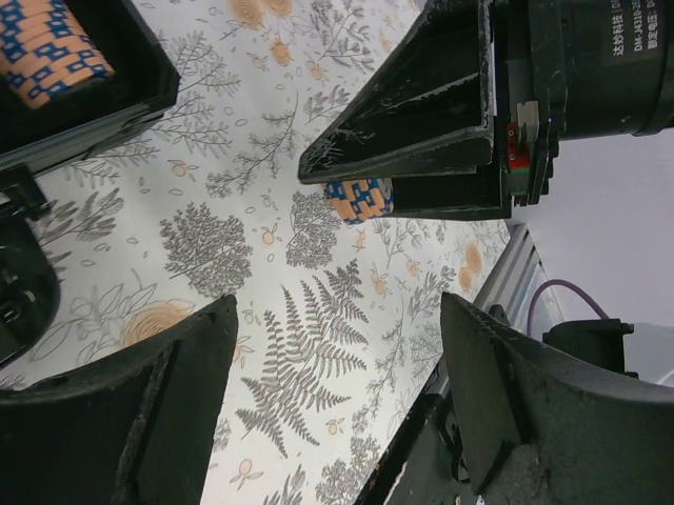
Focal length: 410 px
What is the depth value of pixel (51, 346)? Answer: about 18.5 cm
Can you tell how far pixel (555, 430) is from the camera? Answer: about 7.0 cm
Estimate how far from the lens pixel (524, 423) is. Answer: about 8.2 cm
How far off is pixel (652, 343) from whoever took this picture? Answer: about 33.7 cm
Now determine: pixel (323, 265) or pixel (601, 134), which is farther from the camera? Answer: pixel (323, 265)
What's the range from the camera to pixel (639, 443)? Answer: about 5.3 cm
